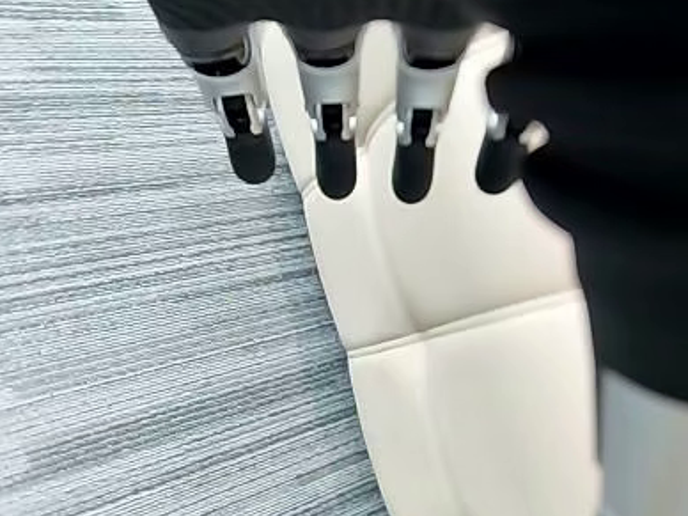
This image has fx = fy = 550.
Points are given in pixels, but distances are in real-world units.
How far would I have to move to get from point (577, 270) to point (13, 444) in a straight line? About 61.0 cm.
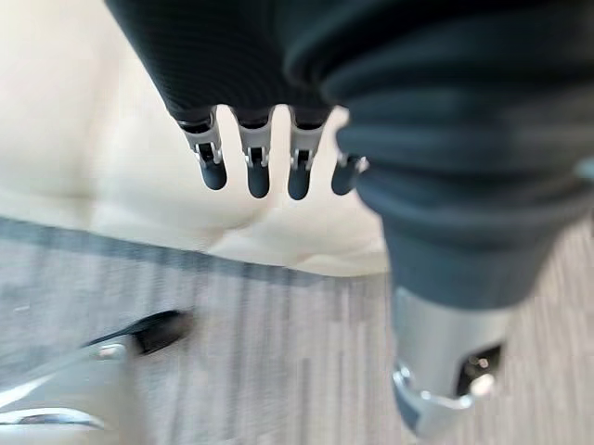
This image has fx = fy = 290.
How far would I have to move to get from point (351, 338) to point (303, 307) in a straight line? About 17.4 cm.
